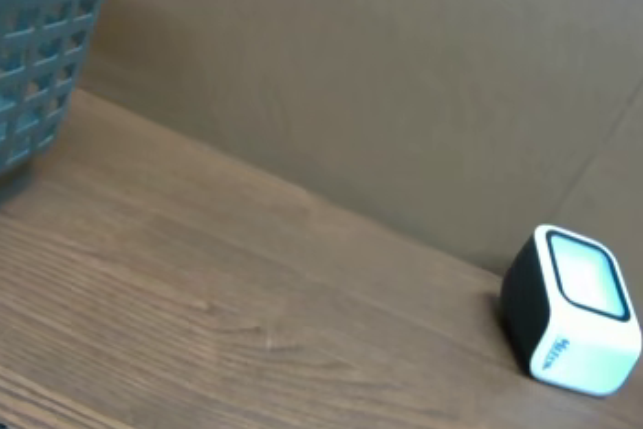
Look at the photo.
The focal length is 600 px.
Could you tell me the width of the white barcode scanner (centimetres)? About 12.0 cm
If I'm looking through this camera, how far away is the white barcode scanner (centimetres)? About 46.4 cm
